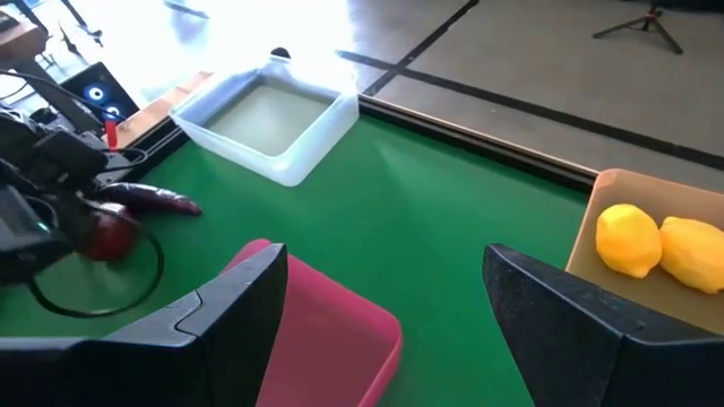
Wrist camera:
Would a 40 cm advance of the TCP along its approach vector fall short of the lemon @ column 627, row 230? (Y/N)
N
What's the left-right separation from the fingertips to the lemon @ column 627, row 230?
right 23.2 cm
